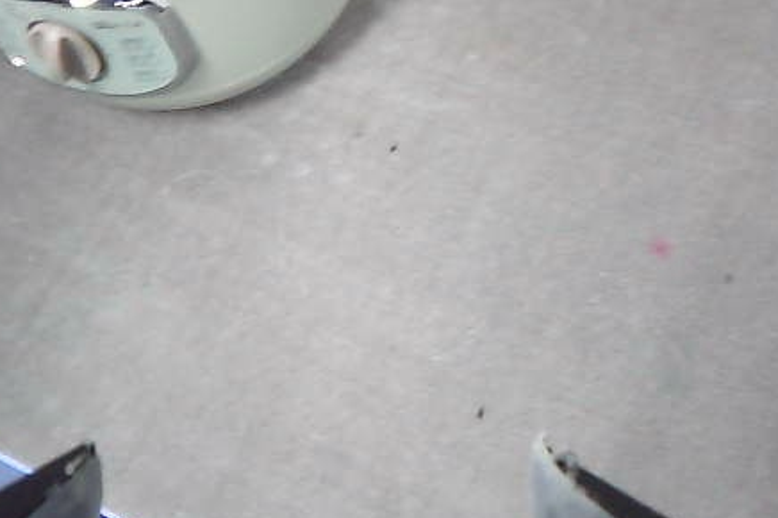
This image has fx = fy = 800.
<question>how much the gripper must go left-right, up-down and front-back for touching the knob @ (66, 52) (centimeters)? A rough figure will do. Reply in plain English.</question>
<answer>The fingertips need to go 13 cm to the left, 5 cm up and 31 cm forward.</answer>
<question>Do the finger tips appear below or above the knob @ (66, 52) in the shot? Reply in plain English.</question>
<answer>In the shot, the finger tips are below the knob @ (66, 52).</answer>
